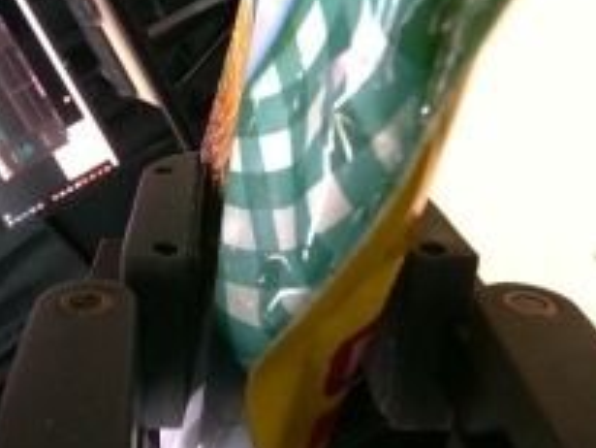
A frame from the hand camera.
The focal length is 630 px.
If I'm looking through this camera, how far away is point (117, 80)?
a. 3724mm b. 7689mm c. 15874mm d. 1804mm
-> d
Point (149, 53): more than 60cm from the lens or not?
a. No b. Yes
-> b
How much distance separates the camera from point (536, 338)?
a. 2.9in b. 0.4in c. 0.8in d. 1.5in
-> a
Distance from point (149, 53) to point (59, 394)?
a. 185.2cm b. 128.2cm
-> b
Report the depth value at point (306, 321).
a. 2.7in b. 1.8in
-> a
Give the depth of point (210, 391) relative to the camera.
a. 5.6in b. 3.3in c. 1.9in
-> b
